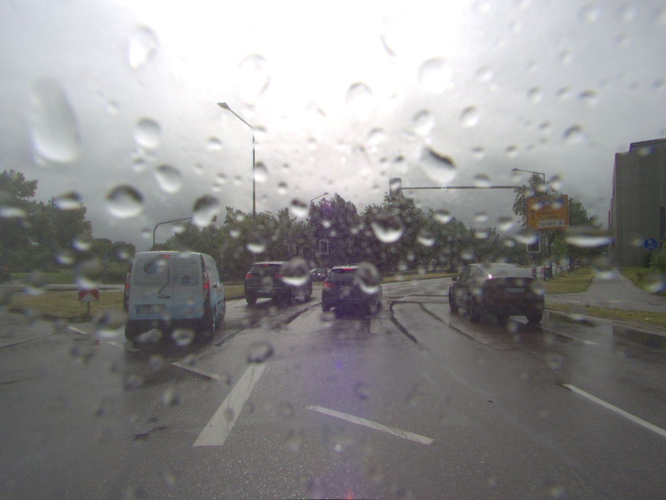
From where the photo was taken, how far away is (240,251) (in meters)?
47.9

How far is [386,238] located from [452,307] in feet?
165

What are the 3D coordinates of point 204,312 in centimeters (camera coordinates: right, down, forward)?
(-252, 117, 799)

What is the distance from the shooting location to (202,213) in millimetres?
32822

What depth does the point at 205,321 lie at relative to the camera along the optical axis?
8117 mm

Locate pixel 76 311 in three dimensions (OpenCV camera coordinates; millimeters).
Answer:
(-7339, 1691, 11570)

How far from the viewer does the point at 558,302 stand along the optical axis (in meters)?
16.5

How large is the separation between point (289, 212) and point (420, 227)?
98.6 feet

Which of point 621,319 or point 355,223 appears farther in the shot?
point 355,223

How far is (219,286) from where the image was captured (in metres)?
9.78

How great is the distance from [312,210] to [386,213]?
18.4 m

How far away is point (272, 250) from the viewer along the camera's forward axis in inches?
1806

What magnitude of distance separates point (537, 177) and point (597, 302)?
26.8 metres

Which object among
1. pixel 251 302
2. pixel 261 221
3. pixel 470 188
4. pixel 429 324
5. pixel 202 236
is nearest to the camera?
pixel 429 324

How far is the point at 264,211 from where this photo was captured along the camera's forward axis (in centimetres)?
5096

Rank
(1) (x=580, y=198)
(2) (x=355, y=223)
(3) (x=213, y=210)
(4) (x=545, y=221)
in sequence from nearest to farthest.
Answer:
(4) (x=545, y=221) < (3) (x=213, y=210) < (1) (x=580, y=198) < (2) (x=355, y=223)

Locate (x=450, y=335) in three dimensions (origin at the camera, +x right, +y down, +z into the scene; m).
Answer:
(2.72, 1.90, 9.43)

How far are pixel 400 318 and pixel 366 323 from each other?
68.3 inches

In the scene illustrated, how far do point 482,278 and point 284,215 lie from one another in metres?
36.7

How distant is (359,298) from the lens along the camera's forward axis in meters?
12.7

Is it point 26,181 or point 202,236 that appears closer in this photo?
point 26,181

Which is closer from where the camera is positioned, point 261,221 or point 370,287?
point 370,287

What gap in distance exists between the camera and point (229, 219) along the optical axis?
4569cm
